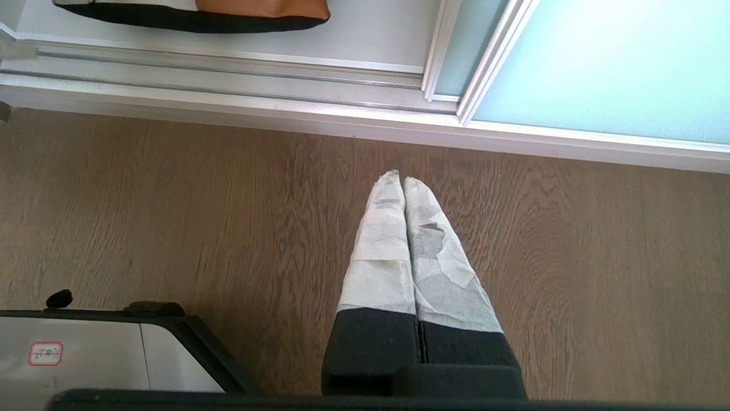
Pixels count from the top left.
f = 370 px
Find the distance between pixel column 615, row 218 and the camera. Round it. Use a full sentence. The distance from the camera to pixel column 615, row 218 is 25 in.
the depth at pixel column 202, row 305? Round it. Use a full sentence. The camera's distance to pixel column 202, row 305 comes out to 24 in.
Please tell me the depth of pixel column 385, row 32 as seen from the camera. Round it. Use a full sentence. From the lens, pixel column 385, row 32 is about 24 in away.
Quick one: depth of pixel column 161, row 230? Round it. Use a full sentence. The camera's distance to pixel column 161, row 230 comes out to 25 in.
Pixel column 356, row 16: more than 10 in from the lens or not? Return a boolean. True
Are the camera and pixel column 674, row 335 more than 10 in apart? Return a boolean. True
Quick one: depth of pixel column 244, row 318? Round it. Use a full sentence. Seen from the camera, pixel column 244, row 318 lies at a depth of 24 in.
